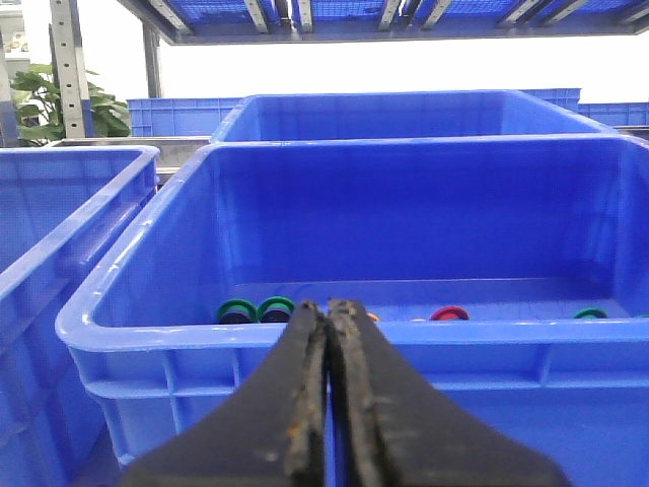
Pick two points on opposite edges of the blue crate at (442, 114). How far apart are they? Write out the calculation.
True size ≈ 43.4 cm
Edges: (225, 119), (567, 111)
Size in the image = √((567 − 225)² + (119 − 111)²) = 342 px
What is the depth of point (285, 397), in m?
0.074
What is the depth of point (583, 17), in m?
2.080
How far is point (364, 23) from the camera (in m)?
2.070
